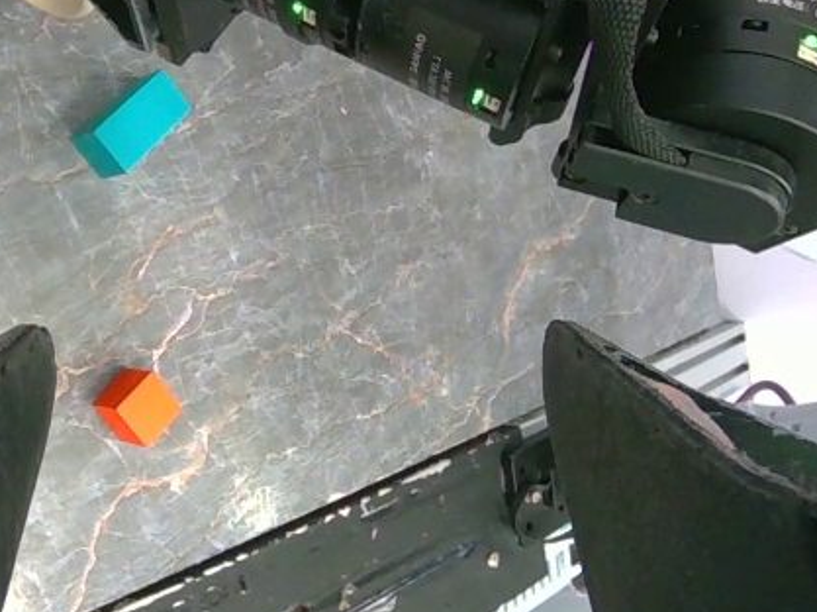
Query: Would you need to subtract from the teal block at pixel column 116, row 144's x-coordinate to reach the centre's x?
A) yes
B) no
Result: B) no
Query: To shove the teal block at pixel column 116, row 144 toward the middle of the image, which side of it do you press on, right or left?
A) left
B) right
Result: A) left
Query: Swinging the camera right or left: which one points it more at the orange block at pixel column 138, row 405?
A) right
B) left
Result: B) left
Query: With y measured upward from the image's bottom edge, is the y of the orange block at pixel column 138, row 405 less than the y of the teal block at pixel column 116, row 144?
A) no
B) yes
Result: B) yes
